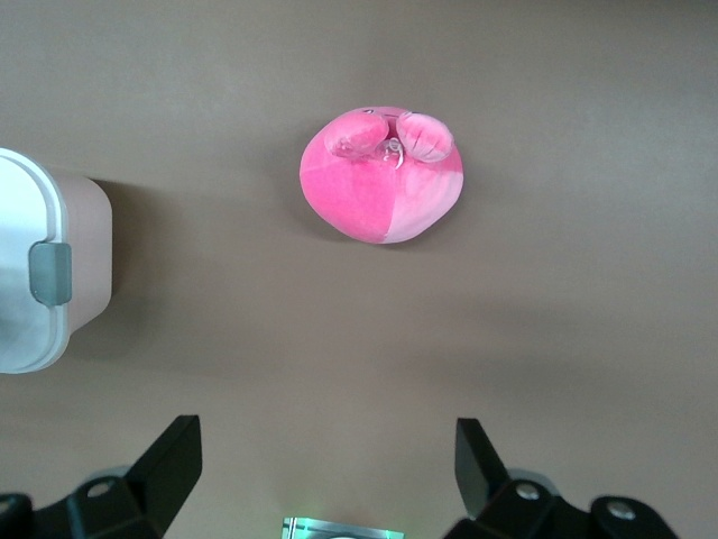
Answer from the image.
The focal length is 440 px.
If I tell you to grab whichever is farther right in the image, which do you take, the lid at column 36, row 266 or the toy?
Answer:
The toy.
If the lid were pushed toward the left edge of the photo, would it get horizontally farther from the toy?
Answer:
Yes.
